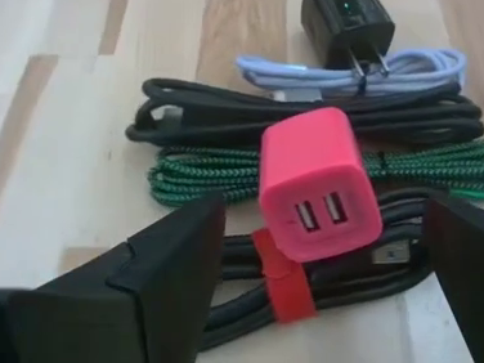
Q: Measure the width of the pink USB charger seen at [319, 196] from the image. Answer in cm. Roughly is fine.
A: 3 centimeters
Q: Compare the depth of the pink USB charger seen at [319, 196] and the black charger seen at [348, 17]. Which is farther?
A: The black charger is further.
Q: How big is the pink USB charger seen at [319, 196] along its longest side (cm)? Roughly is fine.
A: I'd put the pink USB charger seen at [319, 196] at 5 centimeters.
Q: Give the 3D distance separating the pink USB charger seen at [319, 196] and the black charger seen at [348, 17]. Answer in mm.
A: My estimate is 100 millimeters.
